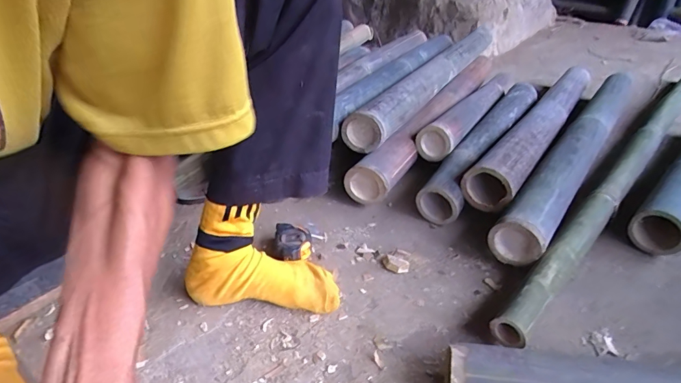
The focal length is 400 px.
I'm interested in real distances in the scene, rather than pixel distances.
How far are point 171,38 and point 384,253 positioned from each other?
47.8 centimetres

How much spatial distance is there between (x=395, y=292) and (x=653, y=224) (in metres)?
0.375

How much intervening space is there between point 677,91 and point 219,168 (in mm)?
1127

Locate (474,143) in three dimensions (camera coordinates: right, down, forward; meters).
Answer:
(0.263, -0.095, 0.796)

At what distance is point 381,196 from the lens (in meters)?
0.725

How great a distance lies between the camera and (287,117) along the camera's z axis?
46.6cm

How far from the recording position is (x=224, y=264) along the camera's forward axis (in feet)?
1.704

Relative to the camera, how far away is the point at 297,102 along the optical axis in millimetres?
466

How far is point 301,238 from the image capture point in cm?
63.8

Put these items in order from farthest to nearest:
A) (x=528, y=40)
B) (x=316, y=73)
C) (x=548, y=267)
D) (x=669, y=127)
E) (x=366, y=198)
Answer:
(x=528, y=40), (x=669, y=127), (x=366, y=198), (x=548, y=267), (x=316, y=73)

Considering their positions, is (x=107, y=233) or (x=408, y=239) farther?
(x=408, y=239)

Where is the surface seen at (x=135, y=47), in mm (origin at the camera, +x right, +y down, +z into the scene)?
(-120, -85, 238)

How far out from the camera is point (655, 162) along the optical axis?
2.289 feet

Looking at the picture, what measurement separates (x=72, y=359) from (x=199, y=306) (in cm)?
33.4

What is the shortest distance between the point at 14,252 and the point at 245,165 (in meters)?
0.228

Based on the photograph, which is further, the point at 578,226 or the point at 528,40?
the point at 528,40

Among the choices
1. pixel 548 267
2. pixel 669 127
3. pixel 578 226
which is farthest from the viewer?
pixel 669 127

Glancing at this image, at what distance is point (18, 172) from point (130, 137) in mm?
141

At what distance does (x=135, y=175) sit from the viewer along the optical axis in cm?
29.4

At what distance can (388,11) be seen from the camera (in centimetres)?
171.4

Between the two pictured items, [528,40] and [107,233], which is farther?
[528,40]

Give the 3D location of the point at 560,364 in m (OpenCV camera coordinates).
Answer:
(0.219, 0.172, 0.403)

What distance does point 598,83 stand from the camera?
1.334m
